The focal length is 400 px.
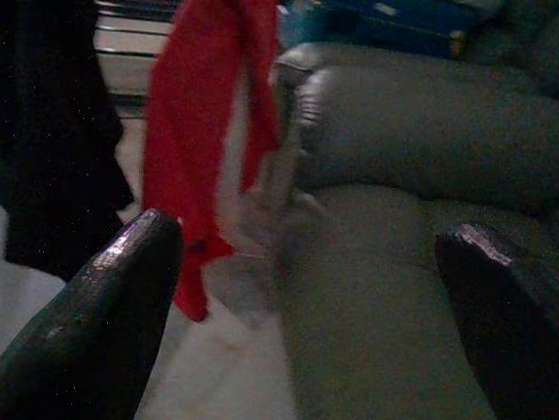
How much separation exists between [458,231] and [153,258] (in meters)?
0.07

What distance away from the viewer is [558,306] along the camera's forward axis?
2.56 inches

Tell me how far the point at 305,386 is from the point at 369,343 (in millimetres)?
113

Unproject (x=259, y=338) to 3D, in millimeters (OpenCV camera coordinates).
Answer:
(-47, 302, 926)

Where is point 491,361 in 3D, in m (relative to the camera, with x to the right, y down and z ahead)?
(0.043, 0.031, 0.079)

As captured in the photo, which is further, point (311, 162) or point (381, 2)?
point (381, 2)

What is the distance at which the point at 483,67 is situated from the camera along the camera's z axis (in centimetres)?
85.4

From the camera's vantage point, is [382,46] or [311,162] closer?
[311,162]

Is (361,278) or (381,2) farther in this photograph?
(381,2)

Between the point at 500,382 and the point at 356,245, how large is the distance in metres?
0.51

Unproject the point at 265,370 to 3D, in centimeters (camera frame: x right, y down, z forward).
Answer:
(-3.1, 35.6, 87.1)

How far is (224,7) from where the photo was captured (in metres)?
0.47

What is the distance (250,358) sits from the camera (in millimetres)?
889

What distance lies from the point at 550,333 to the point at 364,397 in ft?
1.37

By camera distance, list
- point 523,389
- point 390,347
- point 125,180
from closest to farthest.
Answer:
1. point 523,389
2. point 390,347
3. point 125,180

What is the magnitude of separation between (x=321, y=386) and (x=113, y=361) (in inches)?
18.50

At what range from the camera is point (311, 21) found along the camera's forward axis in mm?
923

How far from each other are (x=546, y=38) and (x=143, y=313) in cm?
113.3

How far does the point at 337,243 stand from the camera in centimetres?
58.6

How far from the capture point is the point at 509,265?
0.245 feet

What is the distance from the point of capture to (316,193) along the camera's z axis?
673mm

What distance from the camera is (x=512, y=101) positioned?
2.626ft

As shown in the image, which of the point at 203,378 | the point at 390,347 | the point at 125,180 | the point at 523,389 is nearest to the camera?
the point at 523,389
